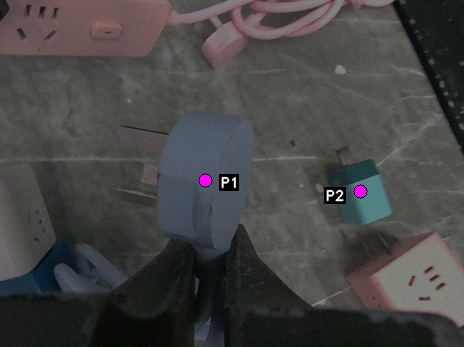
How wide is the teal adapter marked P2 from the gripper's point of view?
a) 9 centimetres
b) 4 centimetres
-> b
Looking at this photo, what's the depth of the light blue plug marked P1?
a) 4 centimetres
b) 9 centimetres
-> b
